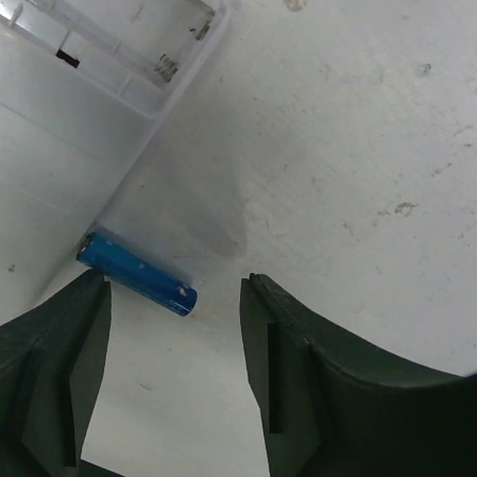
required lateral move for the blue battery at (138,275) ... Left.
the blue battery at (138,275) camera distance ... 148 mm.
